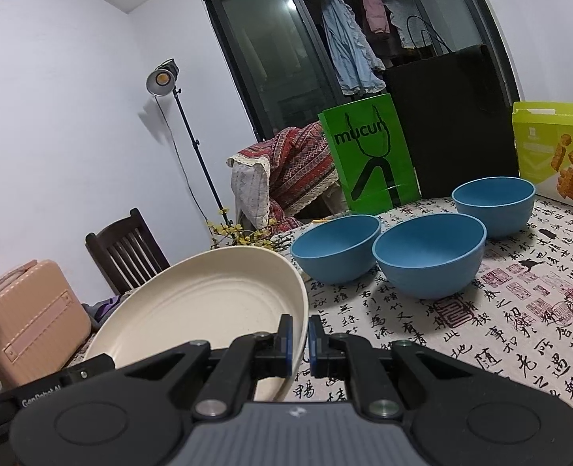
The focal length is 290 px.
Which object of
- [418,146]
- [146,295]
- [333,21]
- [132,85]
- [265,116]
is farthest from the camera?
[333,21]

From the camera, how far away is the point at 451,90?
50.5 centimetres

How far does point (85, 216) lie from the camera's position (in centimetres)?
96.4

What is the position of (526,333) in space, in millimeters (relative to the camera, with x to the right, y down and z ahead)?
(241, 97, 209)

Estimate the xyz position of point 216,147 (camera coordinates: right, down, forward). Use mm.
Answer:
(-470, -577, 1881)

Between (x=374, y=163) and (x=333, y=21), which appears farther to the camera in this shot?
(x=333, y=21)

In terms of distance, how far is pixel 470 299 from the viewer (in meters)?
0.298

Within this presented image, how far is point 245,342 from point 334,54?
9.424 feet

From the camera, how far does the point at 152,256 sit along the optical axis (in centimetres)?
127.6

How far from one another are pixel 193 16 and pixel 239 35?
1.331 feet

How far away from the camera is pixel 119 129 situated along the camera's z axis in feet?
4.518

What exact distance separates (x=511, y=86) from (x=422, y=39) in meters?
1.044

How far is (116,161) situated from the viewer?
1.286m

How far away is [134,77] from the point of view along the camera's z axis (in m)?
1.620

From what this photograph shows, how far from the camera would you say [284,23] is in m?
1.818

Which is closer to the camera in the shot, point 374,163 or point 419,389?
point 419,389

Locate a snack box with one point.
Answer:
[555, 149]

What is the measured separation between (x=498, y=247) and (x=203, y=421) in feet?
1.516
